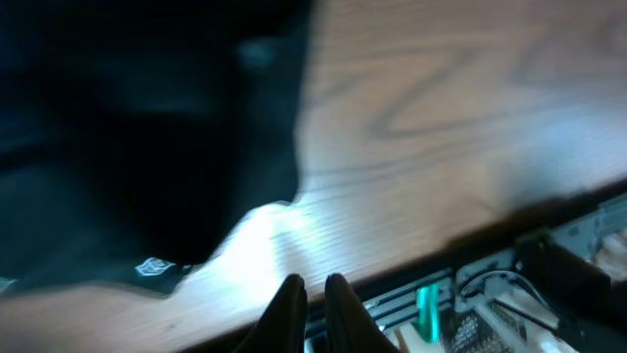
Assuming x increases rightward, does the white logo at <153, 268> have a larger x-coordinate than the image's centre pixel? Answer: No.
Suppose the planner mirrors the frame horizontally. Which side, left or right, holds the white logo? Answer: Right.
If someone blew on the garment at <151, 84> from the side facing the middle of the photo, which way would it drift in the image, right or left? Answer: Left.
